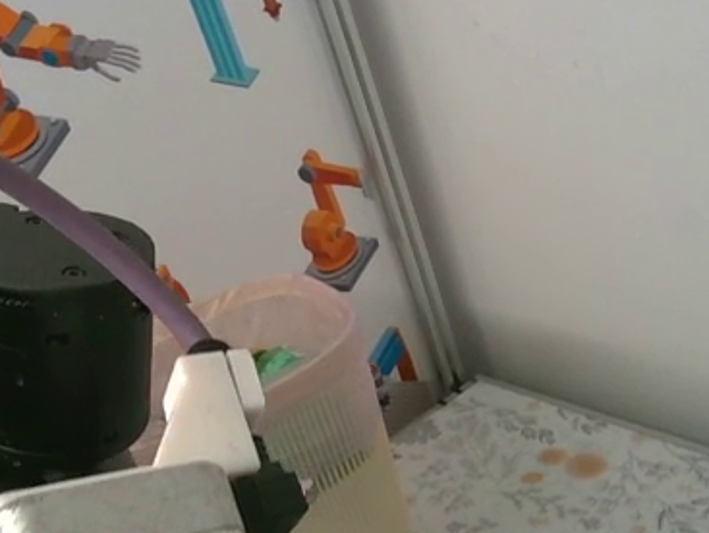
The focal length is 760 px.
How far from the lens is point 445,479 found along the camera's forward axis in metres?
0.860

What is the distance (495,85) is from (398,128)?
0.170 meters

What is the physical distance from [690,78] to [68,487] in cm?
67.0

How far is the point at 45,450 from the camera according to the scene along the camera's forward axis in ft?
0.640

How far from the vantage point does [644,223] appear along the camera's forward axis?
781 mm

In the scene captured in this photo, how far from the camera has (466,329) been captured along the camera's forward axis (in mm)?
1093

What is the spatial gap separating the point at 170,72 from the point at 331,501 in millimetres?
499

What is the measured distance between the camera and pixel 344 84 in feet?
3.066

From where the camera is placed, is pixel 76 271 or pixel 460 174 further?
pixel 460 174

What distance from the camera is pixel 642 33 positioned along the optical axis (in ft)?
2.277

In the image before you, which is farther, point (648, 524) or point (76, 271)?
point (648, 524)

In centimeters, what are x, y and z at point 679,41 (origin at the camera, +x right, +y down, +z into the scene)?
(26.3, -18.3, 67.1)

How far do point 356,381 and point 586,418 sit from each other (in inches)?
16.46

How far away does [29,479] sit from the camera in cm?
20.6

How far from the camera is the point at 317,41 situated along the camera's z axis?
922 mm

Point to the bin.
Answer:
(300, 360)

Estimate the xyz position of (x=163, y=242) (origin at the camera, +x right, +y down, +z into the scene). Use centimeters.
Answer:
(-21.6, -2.7, 84.2)
